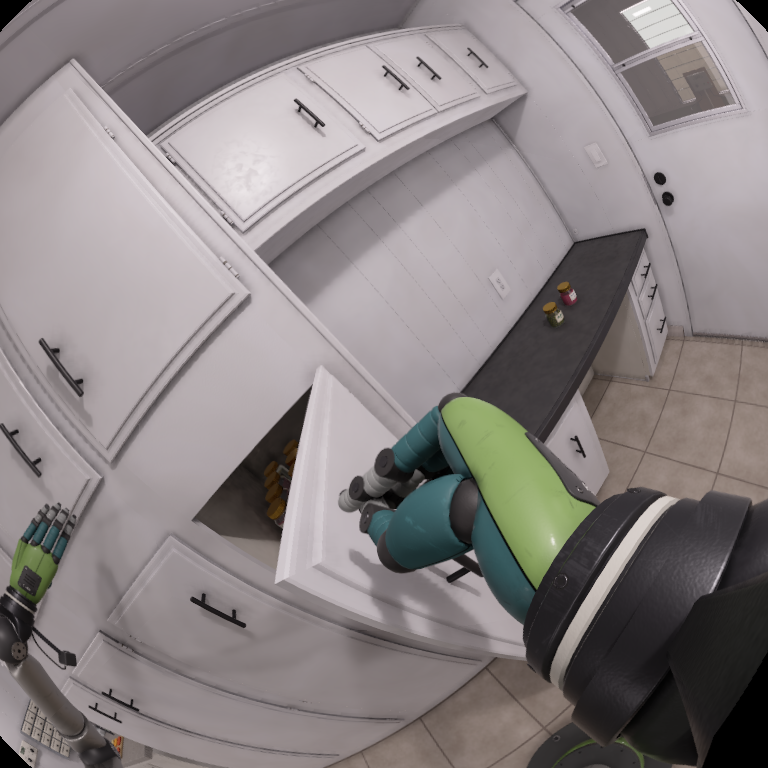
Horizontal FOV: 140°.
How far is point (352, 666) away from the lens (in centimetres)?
63.2

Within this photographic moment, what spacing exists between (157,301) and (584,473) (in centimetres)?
143.1

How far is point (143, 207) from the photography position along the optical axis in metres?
0.358

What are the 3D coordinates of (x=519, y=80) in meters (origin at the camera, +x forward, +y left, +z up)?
(0.918, -0.665, 1.489)

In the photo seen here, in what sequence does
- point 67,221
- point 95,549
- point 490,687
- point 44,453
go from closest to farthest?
point 67,221, point 44,453, point 95,549, point 490,687

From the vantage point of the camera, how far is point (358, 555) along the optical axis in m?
0.214

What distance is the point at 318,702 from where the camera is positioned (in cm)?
61.9

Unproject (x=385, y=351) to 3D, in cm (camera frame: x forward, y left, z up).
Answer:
(117.4, -0.6, 12.2)

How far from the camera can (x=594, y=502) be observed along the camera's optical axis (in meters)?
0.074

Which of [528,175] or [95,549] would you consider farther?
[528,175]

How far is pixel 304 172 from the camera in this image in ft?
2.220

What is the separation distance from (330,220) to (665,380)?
1.878 metres

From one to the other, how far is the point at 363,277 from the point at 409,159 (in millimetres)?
576

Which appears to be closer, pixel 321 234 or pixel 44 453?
pixel 44 453

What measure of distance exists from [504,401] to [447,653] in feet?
3.112

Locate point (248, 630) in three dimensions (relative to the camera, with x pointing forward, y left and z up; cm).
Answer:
(51.1, 30.7, -55.9)

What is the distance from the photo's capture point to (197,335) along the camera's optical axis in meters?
0.436

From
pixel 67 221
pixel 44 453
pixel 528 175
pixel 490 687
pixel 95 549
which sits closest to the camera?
pixel 67 221

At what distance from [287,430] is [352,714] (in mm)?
1148

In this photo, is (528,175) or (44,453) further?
(528,175)

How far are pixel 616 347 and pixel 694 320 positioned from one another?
598 mm

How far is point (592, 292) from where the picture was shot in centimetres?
112.2

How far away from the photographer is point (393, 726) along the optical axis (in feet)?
2.549
